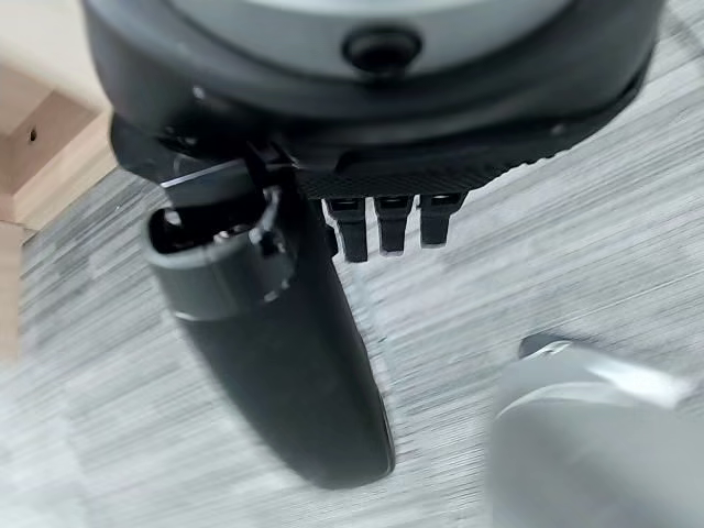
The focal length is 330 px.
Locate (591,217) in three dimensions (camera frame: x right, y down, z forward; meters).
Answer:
(0.378, -0.091, 0.523)

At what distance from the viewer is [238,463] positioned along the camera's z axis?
2.397ft

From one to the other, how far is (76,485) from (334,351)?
1.288m

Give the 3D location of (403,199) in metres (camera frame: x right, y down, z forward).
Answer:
(0.017, -0.024, 0.107)

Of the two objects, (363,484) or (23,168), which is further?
(23,168)

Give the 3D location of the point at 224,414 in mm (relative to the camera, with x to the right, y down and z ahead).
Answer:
(-285, 315, 755)

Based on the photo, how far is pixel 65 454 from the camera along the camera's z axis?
3.149 feet

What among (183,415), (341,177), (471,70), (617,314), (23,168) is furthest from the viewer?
(23,168)

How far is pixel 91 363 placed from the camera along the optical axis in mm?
946

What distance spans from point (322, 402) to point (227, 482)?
2.726ft

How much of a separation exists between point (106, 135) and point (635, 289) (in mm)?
1221

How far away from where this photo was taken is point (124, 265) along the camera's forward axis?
92.7 cm

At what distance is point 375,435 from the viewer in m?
0.089

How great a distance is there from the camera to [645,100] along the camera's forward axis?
20.16 inches

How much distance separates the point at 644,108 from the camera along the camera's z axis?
1.681 ft

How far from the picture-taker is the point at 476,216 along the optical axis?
1.919ft

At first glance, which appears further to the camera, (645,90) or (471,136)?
(645,90)

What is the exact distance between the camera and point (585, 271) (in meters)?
0.517

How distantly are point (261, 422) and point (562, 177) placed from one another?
623mm

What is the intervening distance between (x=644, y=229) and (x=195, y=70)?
0.649 meters

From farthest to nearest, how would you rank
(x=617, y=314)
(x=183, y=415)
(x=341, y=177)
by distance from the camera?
(x=183, y=415) > (x=617, y=314) > (x=341, y=177)

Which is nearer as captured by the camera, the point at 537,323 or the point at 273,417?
the point at 273,417

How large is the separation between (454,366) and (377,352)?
0.140 metres
